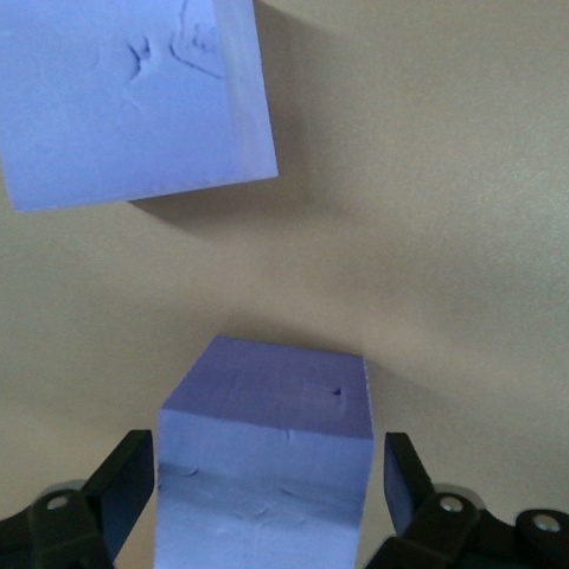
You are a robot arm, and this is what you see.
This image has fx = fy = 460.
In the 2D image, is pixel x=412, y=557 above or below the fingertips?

below

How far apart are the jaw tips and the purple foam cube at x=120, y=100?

0.125m

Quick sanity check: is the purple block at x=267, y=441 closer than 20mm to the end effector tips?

no

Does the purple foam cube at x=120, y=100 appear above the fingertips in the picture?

yes

